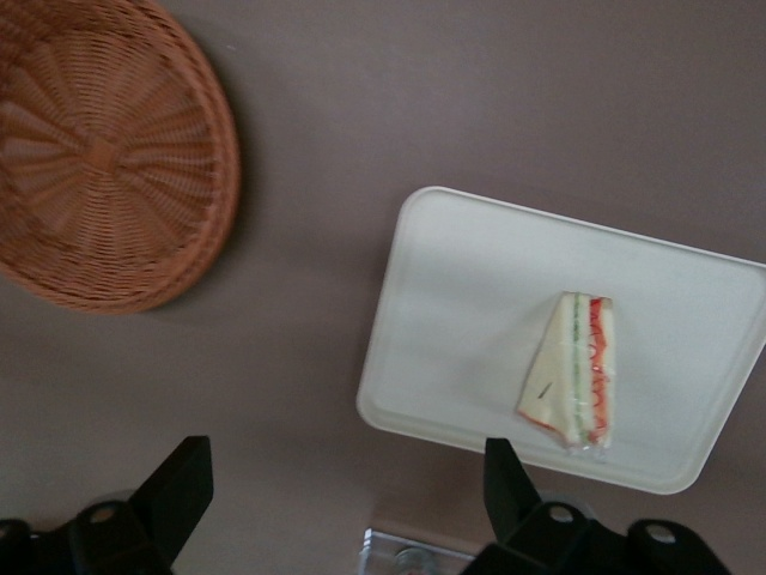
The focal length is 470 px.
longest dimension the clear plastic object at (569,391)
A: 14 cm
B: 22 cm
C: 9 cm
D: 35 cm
A
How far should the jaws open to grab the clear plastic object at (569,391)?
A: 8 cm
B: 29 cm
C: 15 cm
A
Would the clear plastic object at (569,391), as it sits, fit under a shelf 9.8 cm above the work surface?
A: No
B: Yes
B
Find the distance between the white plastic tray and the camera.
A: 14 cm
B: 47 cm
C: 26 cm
B
